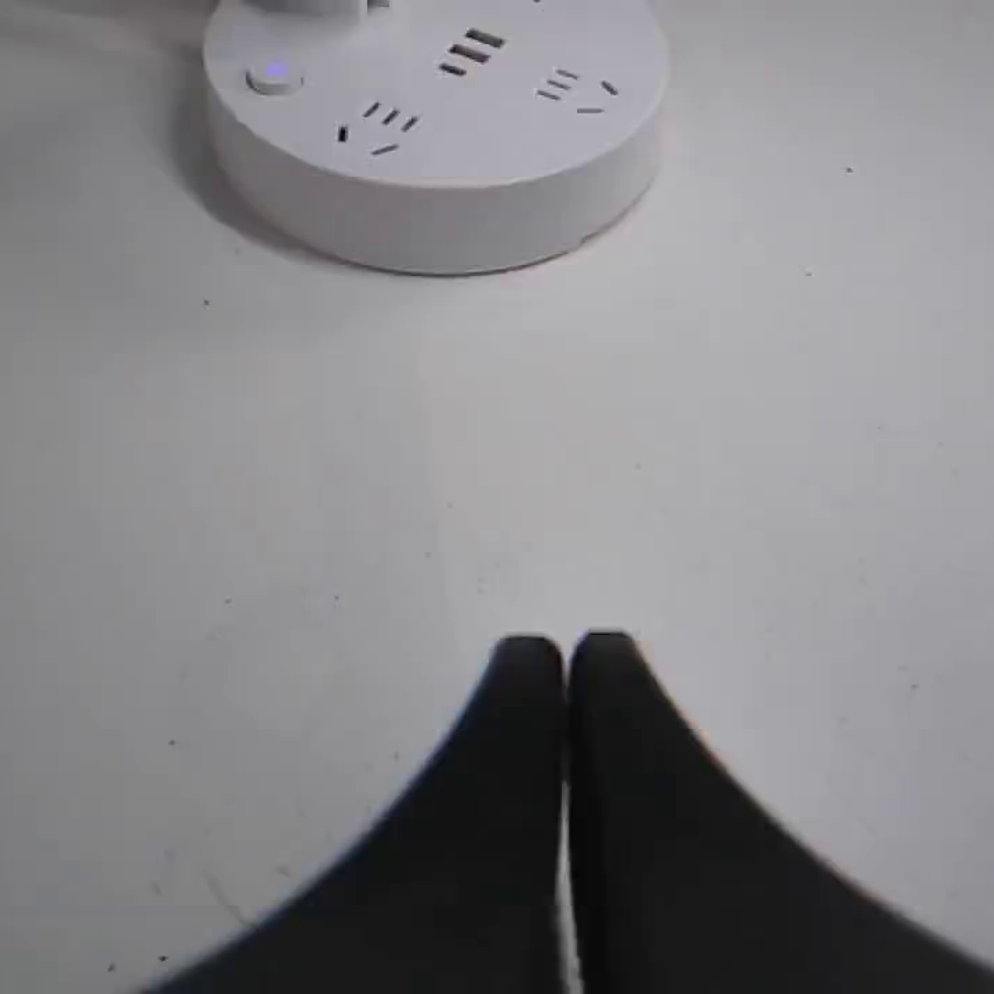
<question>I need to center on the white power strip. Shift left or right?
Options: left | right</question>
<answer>left</answer>
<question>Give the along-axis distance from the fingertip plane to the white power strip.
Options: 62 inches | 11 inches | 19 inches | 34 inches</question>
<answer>11 inches</answer>
